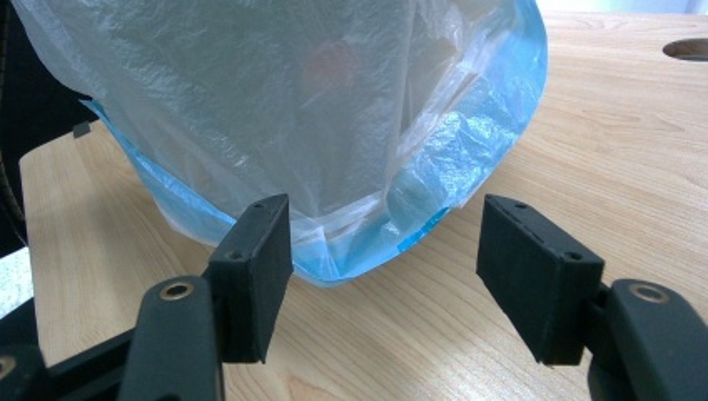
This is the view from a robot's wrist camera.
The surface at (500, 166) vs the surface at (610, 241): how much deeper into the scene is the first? around 6.3 centimeters
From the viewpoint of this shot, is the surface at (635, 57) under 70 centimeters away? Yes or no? yes
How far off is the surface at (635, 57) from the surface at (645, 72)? around 3.1 centimeters
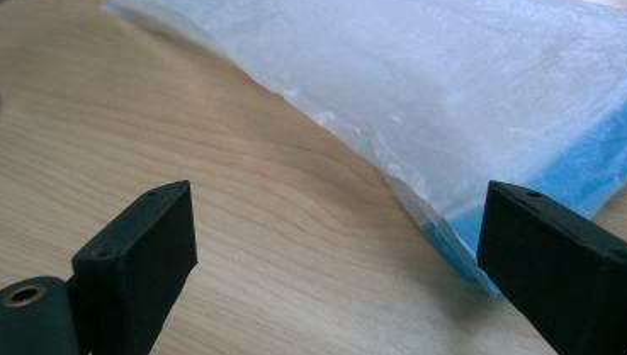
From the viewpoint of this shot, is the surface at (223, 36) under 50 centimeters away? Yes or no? yes
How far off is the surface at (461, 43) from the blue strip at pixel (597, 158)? around 11.5 centimeters
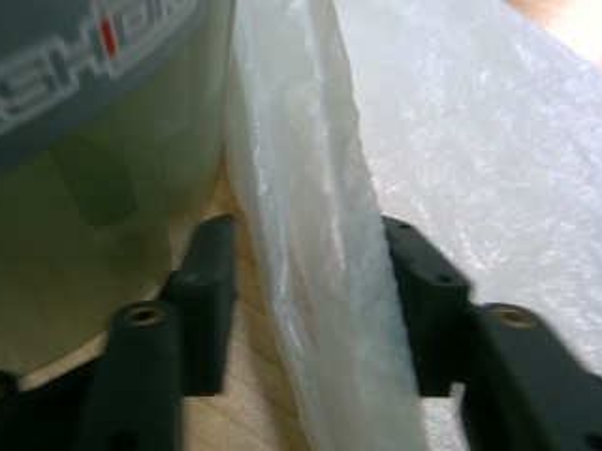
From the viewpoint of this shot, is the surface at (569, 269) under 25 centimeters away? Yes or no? yes
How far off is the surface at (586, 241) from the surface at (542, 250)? around 1.7 centimeters
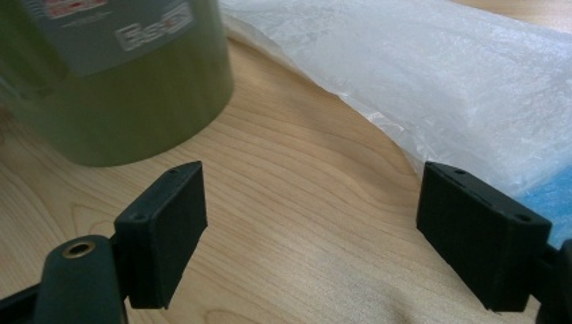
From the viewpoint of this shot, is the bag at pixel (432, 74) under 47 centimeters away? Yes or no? yes
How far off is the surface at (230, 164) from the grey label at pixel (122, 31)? around 9.5 centimeters
